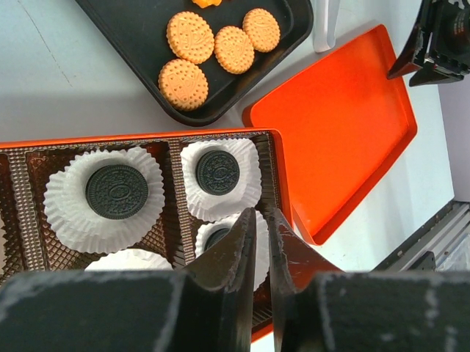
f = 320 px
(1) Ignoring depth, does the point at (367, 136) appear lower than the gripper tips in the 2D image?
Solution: No.
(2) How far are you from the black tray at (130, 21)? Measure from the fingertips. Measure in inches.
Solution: Approximately 9.3 inches.
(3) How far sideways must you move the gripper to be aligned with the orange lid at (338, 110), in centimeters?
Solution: It comes to 10.7 centimeters to the right.
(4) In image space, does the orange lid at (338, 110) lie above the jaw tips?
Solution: Yes.
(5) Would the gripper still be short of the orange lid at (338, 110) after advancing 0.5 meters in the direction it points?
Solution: no
